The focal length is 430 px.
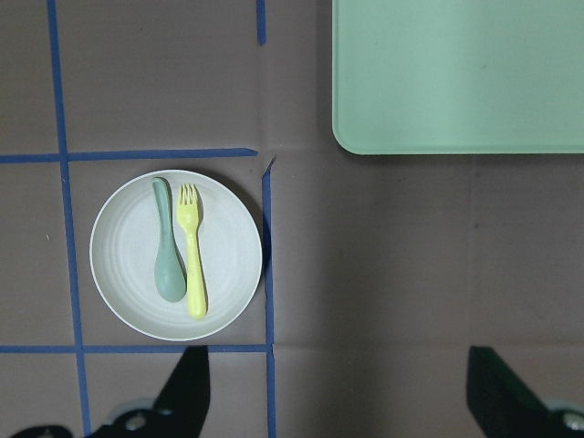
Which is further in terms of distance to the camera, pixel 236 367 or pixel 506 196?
pixel 236 367

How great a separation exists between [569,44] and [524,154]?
0.415 feet

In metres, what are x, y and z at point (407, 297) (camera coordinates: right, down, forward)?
(0.130, 0.094, 0.513)

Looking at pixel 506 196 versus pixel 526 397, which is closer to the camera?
pixel 526 397

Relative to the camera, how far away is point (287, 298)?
519mm

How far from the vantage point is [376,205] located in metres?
0.50

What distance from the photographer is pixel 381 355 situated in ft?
1.72

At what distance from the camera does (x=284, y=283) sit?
516 millimetres

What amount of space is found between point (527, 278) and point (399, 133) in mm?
232

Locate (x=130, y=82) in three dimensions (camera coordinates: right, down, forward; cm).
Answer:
(-19.3, -15.5, 48.4)

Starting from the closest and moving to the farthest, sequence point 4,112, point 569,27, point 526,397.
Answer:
1. point 526,397
2. point 569,27
3. point 4,112

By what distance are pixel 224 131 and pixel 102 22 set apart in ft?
0.59

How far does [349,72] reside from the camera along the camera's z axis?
1.560 feet

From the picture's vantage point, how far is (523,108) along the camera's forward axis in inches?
18.73

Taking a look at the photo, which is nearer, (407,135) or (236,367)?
(407,135)

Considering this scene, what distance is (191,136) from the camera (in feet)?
1.62

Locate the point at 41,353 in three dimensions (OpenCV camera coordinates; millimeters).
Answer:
(-327, 171, 538)

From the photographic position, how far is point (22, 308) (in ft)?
1.74

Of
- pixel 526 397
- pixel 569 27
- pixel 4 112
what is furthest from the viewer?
pixel 4 112

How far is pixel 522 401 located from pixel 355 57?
43.1cm

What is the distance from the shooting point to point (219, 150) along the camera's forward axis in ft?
1.62

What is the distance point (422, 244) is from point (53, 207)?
442 millimetres

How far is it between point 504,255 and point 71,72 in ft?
1.78
